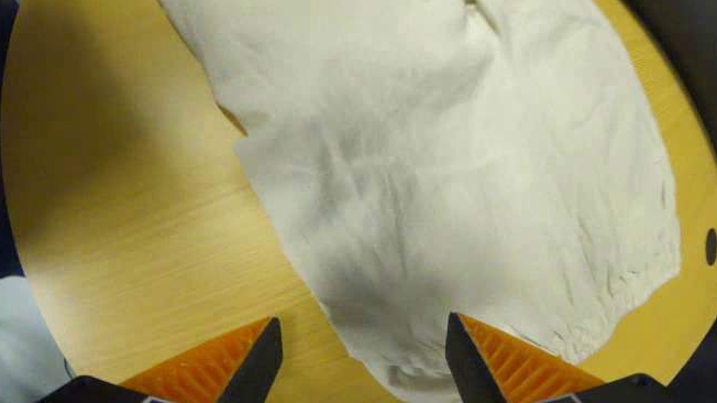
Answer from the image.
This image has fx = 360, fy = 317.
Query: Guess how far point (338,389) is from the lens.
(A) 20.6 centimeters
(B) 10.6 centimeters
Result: (A) 20.6 centimeters
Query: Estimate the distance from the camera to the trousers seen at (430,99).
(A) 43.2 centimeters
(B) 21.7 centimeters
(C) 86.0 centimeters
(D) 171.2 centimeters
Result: (B) 21.7 centimeters
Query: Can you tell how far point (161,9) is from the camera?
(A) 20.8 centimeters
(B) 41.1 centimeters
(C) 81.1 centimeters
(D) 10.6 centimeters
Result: (A) 20.8 centimeters
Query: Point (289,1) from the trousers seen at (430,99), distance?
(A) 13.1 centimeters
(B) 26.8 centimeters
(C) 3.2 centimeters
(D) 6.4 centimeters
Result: (A) 13.1 centimeters
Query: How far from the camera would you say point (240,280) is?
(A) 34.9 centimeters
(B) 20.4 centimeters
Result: (B) 20.4 centimeters
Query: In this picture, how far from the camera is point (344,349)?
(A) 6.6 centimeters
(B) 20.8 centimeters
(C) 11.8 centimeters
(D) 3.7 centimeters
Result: (B) 20.8 centimeters
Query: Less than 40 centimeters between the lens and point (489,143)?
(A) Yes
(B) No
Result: (A) Yes
